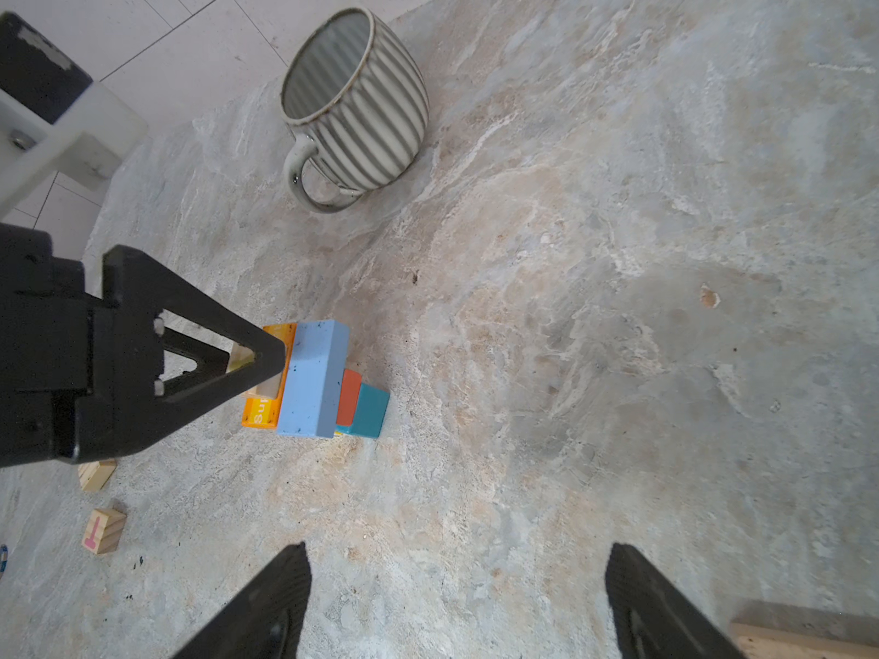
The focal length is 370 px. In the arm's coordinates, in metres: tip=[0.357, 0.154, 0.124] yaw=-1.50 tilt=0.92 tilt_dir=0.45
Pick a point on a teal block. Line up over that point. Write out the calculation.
Teal block: at (373, 399)
Where the gripper would land: (546, 537)
Offset right in the image ≈ -0.100 m
Offset up in the image ≈ 0.073 m
Image right, in the arm's axes = (cos(yaw), sin(yaw)) = (cos(-1.50), sin(-1.50)) = (0.071, -0.997)
Image up, in the arm's axes = (-sin(yaw), cos(yaw)) = (0.997, 0.071)
Move = offset right · image right + offset up · image up = -0.100 · (0.071, -0.997) + 0.073 · (0.997, 0.071) = (0.066, 0.105) m
New position = tip + move = (0.357, 0.154) + (0.066, 0.105) = (0.423, 0.259) m
Length of the move = √(0.066² + 0.105²) = 0.124 m
Lined up to begin with (within 0.02 m)? 0.124 ≥ 0.02, so no
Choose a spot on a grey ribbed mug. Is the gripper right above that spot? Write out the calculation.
Grey ribbed mug: at (355, 106)
Where the gripper would land: (546, 537)
Offset right in the image ≈ -0.082 m
Offset up in the image ≈ 0.235 m
Image right, in the arm's axes = (cos(yaw), sin(yaw)) = (cos(-1.50), sin(-1.50)) = (0.071, -0.997)
Image up, in the arm's axes = (-sin(yaw), cos(yaw)) = (0.997, 0.071)
Move = offset right · image right + offset up · image up = -0.082 · (0.071, -0.997) + 0.235 · (0.997, 0.071) = (0.228, 0.098) m
New position = tip + move = (0.357, 0.154) + (0.228, 0.098) = (0.585, 0.252) m
Length of the move = √(0.228² + 0.098²) = 0.248 m
Lined up (within 0.02 m)? 0.248 ≥ 0.02, so no
